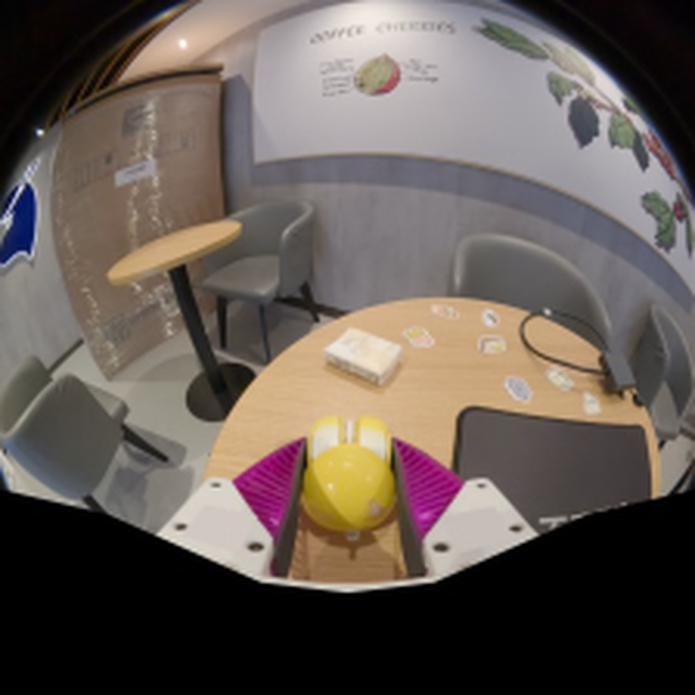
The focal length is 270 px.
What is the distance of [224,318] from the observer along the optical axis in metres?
1.441

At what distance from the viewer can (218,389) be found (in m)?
1.224

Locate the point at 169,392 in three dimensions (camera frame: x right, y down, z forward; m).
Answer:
(-1.001, 0.257, 1.264)

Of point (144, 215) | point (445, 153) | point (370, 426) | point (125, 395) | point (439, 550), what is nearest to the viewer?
point (439, 550)

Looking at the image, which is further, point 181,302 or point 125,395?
point 125,395

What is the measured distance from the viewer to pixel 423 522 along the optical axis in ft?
0.264

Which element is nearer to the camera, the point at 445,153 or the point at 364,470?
the point at 364,470

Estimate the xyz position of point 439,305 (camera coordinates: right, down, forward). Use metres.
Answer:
(0.134, -0.060, 0.383)

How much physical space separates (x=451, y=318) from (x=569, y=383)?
0.621ft

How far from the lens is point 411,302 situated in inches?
15.30

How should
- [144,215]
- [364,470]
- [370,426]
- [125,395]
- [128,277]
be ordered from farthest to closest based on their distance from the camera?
[125,395] > [144,215] > [128,277] > [370,426] > [364,470]

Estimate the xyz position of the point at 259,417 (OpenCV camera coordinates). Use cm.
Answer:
(-7.9, 6.3, 22.8)

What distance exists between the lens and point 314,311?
1.674 m

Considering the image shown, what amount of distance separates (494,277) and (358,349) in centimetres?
86.1

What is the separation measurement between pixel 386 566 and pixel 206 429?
3.950 ft

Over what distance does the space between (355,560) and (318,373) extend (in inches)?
7.11

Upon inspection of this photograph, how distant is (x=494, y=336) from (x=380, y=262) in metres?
1.178

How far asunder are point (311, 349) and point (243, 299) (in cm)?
105.9

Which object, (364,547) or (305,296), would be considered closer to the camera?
(364,547)

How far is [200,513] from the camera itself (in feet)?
0.235

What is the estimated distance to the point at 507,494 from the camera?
0.157m

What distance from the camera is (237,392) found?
1236mm

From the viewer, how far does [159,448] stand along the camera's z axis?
97.4 centimetres
